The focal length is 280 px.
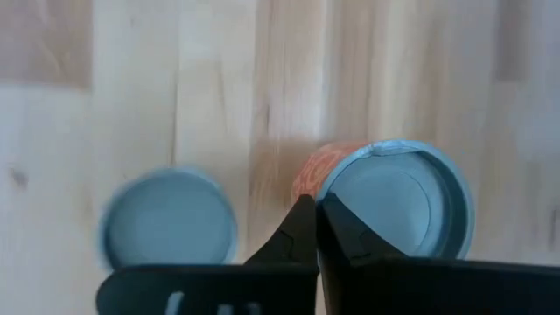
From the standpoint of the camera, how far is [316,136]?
0.178m

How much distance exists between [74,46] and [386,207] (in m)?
0.173

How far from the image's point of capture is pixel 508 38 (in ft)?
0.665

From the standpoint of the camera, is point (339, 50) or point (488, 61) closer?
point (339, 50)

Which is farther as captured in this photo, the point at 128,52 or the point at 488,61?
the point at 488,61

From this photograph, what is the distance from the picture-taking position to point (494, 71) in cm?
20.3

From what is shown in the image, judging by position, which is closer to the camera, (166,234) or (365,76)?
(166,234)

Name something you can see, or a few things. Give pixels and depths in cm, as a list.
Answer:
- salmon can [169, 218]: 13.9 cm
- orange can [395, 197]: 12.6 cm

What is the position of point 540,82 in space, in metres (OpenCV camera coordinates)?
(0.194, -0.059, 0.213)

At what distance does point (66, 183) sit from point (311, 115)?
0.141 metres

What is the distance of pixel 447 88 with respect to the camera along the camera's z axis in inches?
7.70

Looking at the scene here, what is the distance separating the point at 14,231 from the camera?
5.77 inches

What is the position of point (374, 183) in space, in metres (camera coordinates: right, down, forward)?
(0.039, 0.010, 0.123)

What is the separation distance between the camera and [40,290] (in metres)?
0.152

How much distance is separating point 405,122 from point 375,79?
36 millimetres

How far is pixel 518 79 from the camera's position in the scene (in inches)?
8.20

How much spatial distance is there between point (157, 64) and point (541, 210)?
0.983ft

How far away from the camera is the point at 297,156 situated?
17.7 centimetres
